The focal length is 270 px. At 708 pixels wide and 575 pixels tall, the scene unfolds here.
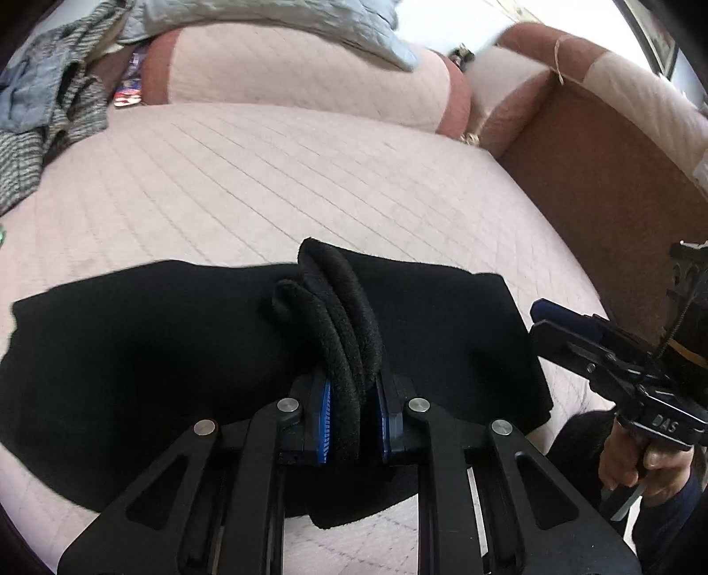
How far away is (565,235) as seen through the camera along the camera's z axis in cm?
45.4

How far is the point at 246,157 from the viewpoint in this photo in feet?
0.871

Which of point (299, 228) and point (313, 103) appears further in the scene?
point (313, 103)

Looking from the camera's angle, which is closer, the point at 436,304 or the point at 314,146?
the point at 436,304

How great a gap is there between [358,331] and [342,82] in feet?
1.734

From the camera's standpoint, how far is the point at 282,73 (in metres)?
0.385

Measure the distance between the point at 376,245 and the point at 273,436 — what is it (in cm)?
19.1

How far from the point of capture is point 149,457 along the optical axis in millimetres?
86

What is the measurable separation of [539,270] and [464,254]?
0.459 feet

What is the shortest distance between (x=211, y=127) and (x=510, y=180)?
1.999ft

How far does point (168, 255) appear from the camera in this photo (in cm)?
16.7

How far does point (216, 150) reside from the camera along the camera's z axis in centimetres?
26.2

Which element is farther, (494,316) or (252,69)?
(252,69)

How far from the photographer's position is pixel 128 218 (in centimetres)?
17.2

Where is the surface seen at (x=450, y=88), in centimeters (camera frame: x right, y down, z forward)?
(23.2, -46.8, 47.5)

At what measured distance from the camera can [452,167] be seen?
41.3 centimetres

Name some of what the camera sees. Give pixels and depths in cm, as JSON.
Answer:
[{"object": "pink quilted sofa seat", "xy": [275, 186], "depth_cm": 24.5}, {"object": "pink back cushion", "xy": [301, 75], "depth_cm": 39.8}]

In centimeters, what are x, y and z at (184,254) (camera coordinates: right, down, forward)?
(-12.2, -2.5, 17.2)
